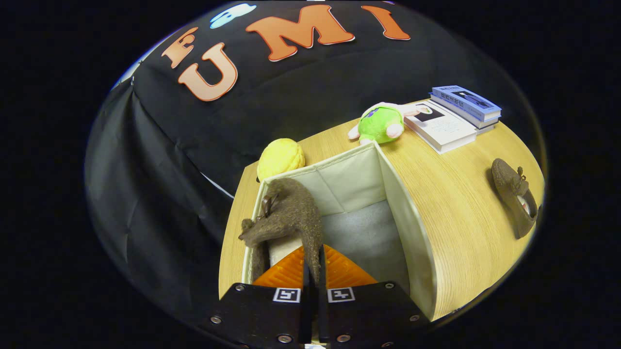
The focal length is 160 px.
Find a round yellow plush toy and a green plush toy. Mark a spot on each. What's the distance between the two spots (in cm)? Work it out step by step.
Round yellow plush toy: pixel (280, 157), depth ≈ 43.7 cm
Green plush toy: pixel (382, 124), depth ≈ 33.3 cm
Gap in the image plane ≈ 26.9 cm
Depth gap = 43.7 − 33.3 = 10.4 cm
Distance = √(gap in the image plane² + depth gap²) = √(26.9² + 10.4²) = 28.8 cm
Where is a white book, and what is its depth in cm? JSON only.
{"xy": [441, 125], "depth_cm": 32.1}
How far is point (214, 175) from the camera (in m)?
0.893
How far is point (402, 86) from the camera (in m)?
0.509
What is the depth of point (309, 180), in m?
0.245
